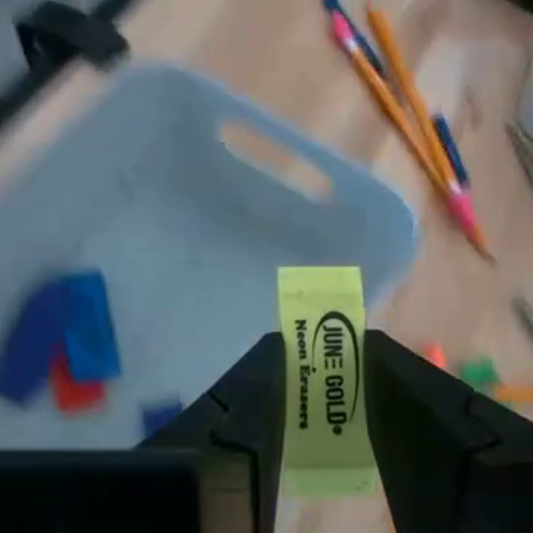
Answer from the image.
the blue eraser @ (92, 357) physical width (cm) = 2
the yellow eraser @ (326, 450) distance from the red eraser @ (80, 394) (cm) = 15
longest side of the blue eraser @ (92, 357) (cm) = 5
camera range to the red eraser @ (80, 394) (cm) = 20
